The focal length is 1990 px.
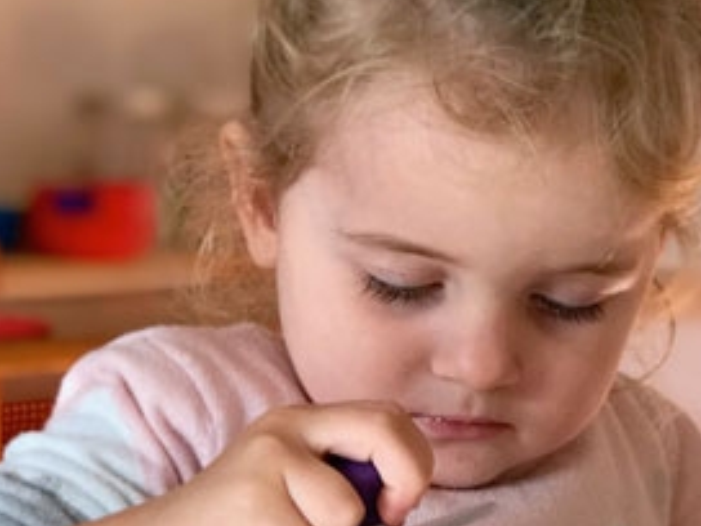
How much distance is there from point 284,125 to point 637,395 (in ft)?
0.86

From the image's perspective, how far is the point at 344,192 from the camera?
0.81 m

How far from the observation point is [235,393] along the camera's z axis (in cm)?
83

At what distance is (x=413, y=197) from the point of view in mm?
778

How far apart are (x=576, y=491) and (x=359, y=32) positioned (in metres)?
0.24

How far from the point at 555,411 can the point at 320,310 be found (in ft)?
0.35

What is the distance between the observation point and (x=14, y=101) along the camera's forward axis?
3390 millimetres

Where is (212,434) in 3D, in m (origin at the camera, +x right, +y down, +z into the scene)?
(-0.06, 0.07, 0.81)

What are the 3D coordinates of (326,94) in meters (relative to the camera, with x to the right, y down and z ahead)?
(-0.01, -0.07, 0.83)

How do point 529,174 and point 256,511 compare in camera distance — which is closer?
point 256,511

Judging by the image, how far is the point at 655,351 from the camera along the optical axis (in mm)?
1111

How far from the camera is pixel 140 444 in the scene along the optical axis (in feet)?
2.58

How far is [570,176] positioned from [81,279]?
94.2 inches

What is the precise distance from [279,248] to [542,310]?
0.42ft

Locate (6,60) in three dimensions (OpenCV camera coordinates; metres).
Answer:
(-0.57, -0.33, 3.38)

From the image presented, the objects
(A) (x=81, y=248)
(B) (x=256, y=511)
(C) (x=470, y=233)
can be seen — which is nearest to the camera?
(B) (x=256, y=511)

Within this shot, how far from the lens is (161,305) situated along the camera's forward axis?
3.90ft

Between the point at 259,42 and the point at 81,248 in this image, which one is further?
the point at 81,248

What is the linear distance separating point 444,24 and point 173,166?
11.0 inches

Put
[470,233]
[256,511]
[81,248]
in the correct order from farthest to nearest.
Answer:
[81,248], [470,233], [256,511]

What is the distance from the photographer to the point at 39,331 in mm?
1423

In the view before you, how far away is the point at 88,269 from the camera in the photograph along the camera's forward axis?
10.2 ft
